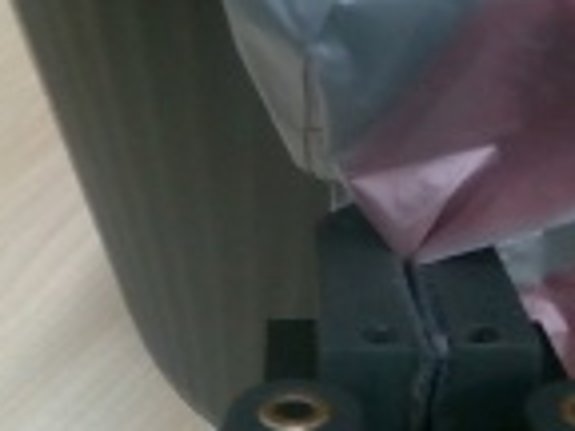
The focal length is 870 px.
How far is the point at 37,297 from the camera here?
0.34 metres

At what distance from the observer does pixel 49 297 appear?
34.5cm

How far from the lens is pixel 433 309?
8.7 centimetres

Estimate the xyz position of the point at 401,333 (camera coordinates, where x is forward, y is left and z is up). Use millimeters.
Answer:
(82, -11, -11)

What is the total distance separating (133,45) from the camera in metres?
0.15

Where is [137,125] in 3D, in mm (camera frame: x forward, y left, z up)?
(176, 30, 18)

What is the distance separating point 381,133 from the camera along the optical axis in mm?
90

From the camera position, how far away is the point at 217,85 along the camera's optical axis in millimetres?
151

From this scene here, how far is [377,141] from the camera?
91 mm

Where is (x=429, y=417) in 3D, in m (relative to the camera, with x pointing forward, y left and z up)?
(0.081, -0.013, -0.019)

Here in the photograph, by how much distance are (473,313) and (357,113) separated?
0.076ft

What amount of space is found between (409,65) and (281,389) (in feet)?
0.11

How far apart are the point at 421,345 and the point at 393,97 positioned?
0.99 inches

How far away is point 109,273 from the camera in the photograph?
35.1 cm

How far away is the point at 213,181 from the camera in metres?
0.18

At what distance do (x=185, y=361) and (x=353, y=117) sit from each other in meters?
0.20

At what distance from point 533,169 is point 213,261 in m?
0.12
